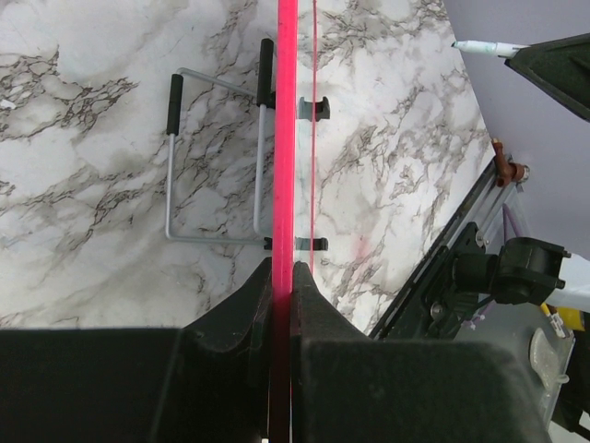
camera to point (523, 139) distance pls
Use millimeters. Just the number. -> 697
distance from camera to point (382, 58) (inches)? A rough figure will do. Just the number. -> 20
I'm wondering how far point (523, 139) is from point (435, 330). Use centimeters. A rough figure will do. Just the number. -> 43
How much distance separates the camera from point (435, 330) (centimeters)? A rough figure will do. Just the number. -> 55
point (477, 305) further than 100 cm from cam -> no
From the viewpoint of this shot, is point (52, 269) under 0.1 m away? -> no
